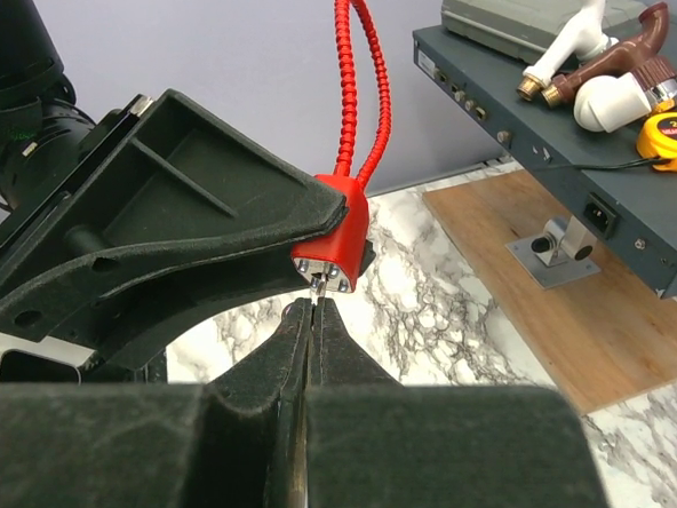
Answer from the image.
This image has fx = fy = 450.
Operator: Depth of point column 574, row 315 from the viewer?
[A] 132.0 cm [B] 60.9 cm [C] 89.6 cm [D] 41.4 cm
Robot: [B]
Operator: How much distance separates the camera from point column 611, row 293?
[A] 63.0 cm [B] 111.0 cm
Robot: [A]
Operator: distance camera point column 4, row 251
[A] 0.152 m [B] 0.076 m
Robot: [A]
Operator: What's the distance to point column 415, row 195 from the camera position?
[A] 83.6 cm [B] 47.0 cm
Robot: [A]
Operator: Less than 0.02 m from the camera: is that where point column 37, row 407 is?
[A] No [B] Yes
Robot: [A]
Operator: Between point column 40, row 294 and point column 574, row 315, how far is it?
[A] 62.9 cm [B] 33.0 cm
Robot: [A]
